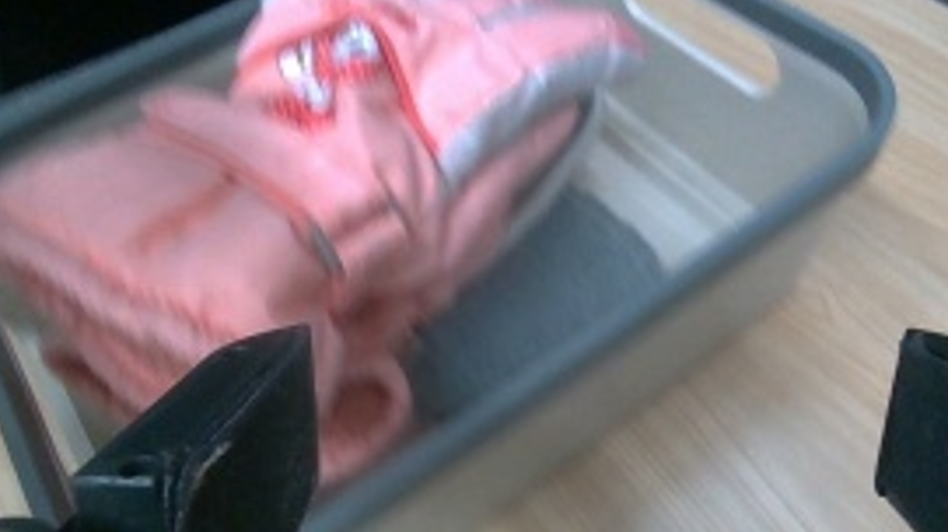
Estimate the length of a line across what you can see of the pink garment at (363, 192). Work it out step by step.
Physical size ≈ 19.2 cm
Edge pixels: (83, 391), (611, 17)
Size in pixels = sqrt((611 - 83)^2 + (391 - 17)^2) = 647 px
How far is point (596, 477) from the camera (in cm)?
26.3
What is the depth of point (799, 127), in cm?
27.3
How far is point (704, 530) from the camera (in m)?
0.251
